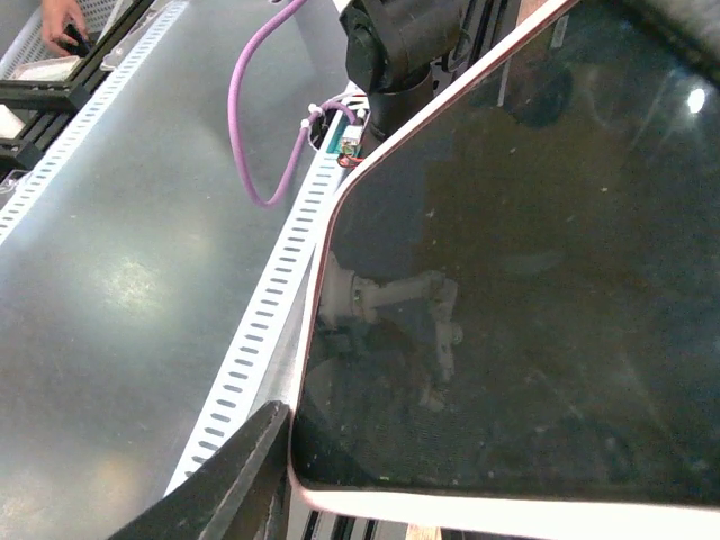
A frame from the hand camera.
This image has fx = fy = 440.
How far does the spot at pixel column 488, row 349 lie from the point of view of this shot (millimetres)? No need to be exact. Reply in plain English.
It's about 70 millimeters away.
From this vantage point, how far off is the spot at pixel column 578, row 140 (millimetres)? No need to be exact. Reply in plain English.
I'd say 70 millimeters.
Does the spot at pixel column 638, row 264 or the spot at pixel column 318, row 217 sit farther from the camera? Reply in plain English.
The spot at pixel column 318, row 217 is deeper.
